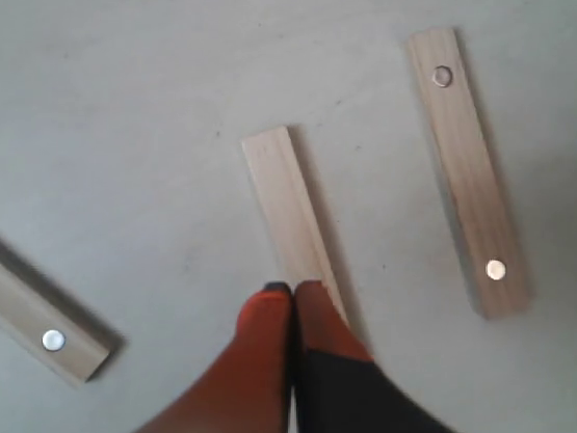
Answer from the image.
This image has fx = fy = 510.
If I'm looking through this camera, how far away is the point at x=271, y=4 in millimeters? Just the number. 187
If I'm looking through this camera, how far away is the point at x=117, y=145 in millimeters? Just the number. 185
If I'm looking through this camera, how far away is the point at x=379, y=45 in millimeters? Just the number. 190
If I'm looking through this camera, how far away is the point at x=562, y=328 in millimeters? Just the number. 199
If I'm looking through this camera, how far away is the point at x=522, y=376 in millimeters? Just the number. 199
